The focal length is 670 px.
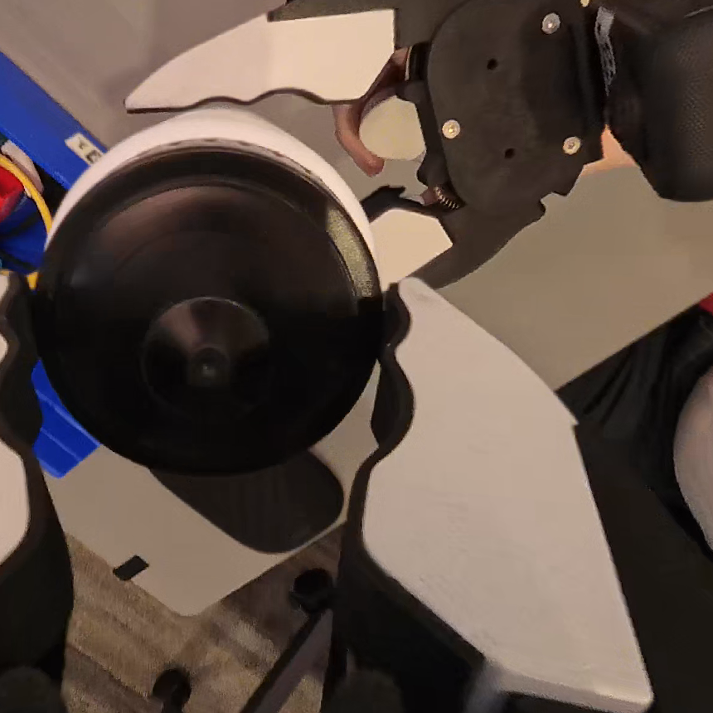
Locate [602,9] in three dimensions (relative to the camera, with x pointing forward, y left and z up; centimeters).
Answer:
(20.7, -6.5, 10.0)

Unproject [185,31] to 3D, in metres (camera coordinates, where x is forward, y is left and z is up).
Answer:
(0.418, 0.118, 0.215)

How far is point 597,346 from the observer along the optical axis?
0.530 meters

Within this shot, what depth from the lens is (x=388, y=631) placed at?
0.074 meters

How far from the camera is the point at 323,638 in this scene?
5.291ft

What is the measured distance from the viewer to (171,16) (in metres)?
0.414

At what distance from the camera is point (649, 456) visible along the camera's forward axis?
0.723 m

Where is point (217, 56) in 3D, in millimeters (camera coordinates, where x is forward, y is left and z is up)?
(209, 48, 98)

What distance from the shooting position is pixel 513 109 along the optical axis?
23.6 cm

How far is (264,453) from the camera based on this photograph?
13.2 cm

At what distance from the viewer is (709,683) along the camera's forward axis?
2.80 inches

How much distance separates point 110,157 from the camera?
0.122 m
